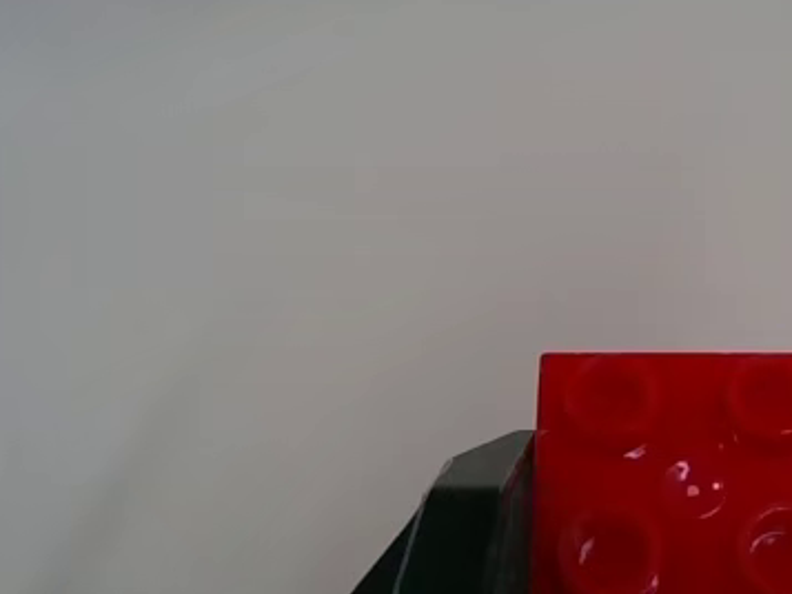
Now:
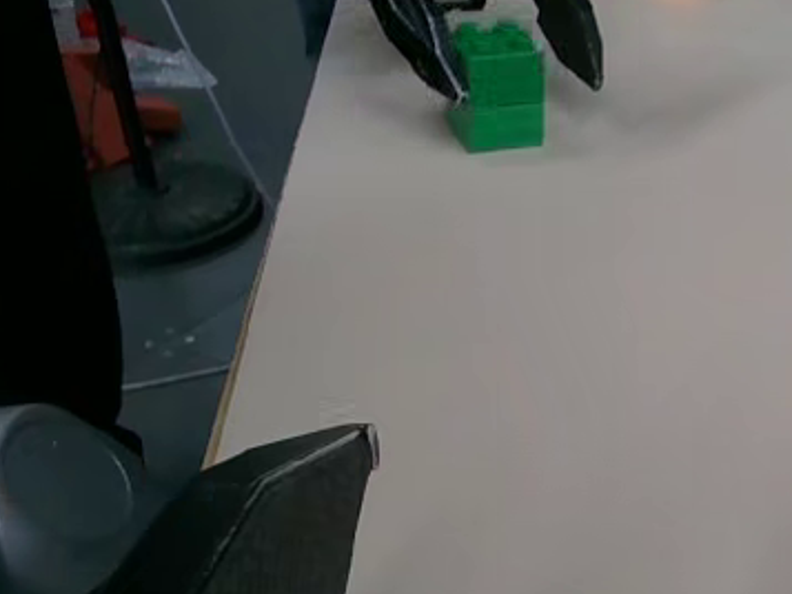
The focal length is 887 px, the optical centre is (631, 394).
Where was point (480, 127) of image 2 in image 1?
out of view
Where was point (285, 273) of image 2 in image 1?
out of view
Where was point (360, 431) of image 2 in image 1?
on the gripper
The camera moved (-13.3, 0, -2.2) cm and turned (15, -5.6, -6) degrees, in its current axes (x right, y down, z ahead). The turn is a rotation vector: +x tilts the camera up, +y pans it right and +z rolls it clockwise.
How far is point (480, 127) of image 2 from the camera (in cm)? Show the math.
Match in image 1: out of view, so can't triangulate
Depth ~ 34.6 cm
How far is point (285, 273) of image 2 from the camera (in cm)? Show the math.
Match in image 1: out of view, so can't triangulate
Depth ~ 28.3 cm
